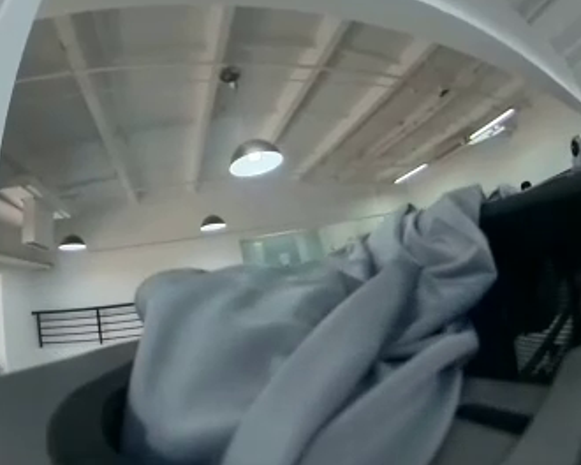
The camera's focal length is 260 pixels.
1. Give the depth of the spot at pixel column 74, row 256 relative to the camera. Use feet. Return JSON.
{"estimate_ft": 14.7}
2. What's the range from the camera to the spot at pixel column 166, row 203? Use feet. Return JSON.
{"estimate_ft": 18.3}
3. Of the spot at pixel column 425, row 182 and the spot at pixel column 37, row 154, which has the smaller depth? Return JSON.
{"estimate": "spot at pixel column 37, row 154"}
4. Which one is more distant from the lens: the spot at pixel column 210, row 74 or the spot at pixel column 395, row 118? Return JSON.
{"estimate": "spot at pixel column 395, row 118"}
